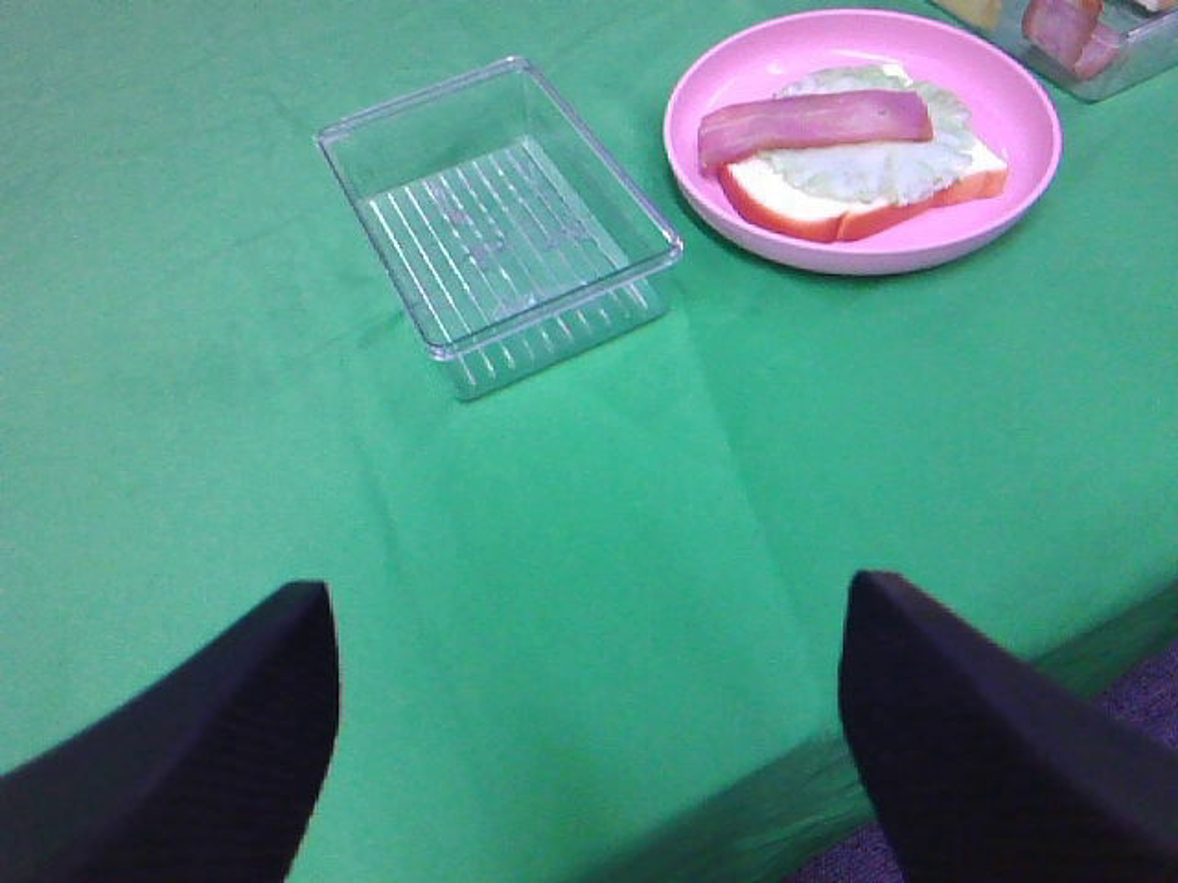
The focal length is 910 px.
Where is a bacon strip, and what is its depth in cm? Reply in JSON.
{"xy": [866, 114], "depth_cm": 50.3}
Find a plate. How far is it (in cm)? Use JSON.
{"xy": [759, 59], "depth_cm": 56.4}
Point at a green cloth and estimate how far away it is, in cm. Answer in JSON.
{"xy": [591, 565], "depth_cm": 39.3}
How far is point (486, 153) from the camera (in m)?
0.56
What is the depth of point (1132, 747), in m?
0.08
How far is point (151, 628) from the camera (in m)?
0.39
